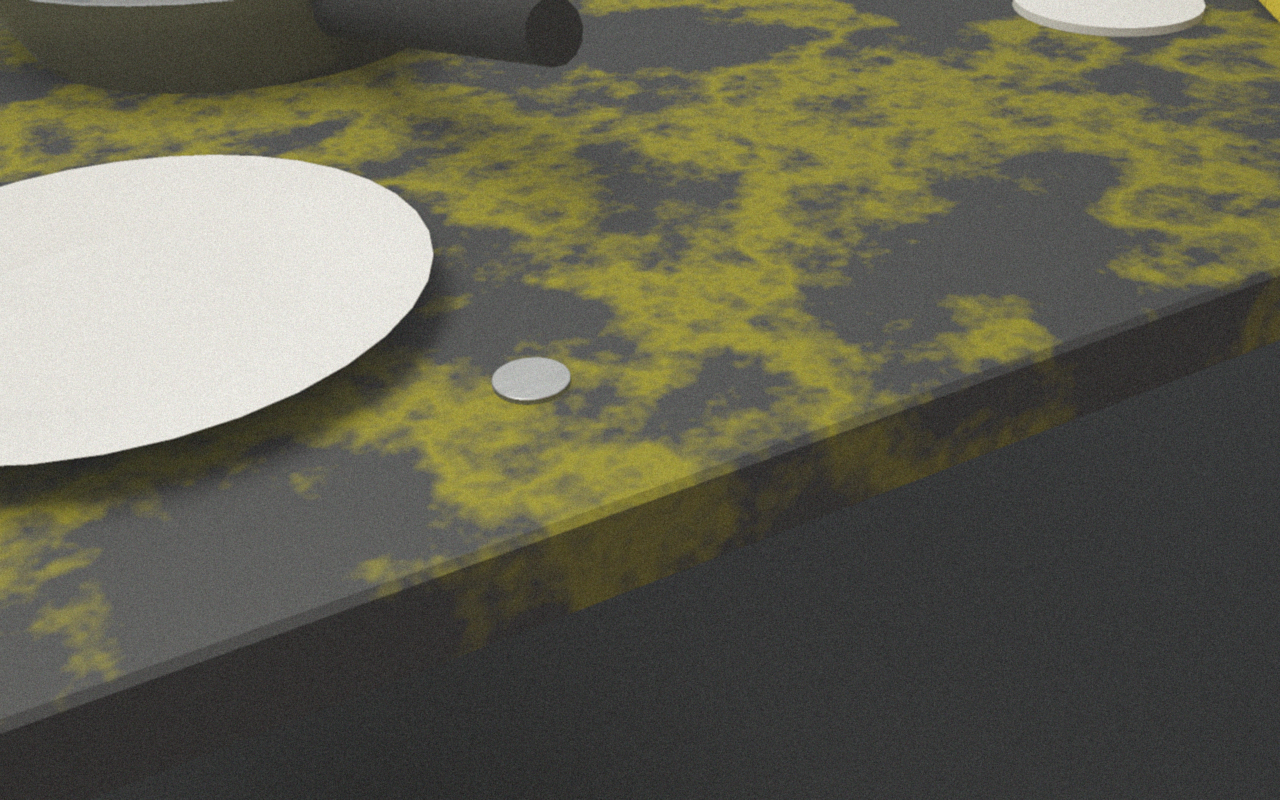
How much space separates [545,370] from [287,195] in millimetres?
138

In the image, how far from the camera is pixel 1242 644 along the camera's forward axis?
154.0 cm

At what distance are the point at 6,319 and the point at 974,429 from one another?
0.947 feet

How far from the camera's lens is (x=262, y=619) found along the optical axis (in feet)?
0.97

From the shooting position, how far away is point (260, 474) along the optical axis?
343 mm

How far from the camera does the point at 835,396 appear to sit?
366mm

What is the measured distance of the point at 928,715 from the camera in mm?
1462

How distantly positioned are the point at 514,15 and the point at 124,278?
0.15 m

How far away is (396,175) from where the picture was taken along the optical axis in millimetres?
500

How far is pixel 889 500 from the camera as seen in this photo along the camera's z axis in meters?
1.78

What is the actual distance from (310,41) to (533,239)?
0.19m

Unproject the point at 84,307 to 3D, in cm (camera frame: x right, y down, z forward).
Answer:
(-16.9, -2.8, 41.2)

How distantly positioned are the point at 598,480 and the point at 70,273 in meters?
0.20

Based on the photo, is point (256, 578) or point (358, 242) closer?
point (256, 578)

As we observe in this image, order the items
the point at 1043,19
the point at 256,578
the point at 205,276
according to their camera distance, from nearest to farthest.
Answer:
the point at 256,578 < the point at 205,276 < the point at 1043,19

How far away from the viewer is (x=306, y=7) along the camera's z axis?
0.56m

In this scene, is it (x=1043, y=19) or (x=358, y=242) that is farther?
(x=1043, y=19)

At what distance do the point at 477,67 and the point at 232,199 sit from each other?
17.2cm

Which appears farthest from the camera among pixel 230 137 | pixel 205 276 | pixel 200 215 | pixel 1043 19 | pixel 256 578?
pixel 1043 19

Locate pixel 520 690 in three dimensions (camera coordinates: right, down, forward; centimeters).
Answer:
(-13.4, 32.5, 151.0)

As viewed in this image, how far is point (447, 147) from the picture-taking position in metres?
0.52

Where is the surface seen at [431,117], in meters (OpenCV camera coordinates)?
(-0.085, -0.115, 0.548)
